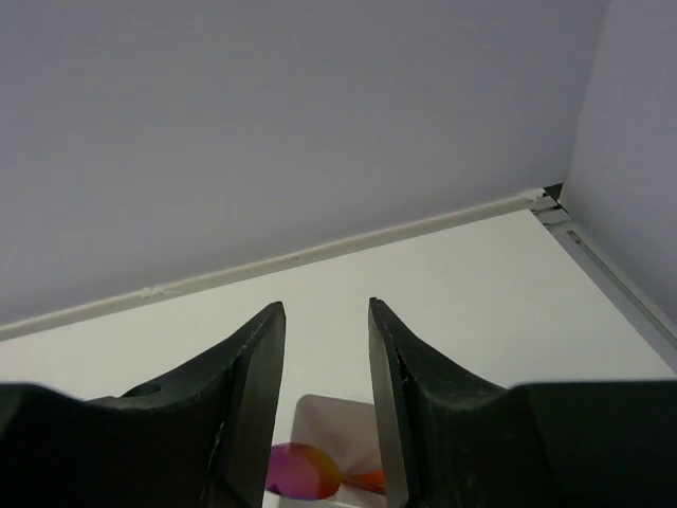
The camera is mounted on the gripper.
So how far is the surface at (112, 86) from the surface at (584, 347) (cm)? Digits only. 49.1
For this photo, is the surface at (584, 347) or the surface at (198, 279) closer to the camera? surface at (584, 347)
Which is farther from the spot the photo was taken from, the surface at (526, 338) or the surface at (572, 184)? surface at (572, 184)
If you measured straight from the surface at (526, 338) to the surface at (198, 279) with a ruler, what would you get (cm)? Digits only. 38.6
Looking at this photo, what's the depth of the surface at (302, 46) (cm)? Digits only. 38.7
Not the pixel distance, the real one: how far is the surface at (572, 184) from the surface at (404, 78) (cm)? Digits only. 26.9
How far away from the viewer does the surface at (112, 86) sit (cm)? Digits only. 38.2
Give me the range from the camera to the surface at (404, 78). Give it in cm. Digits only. 42.4
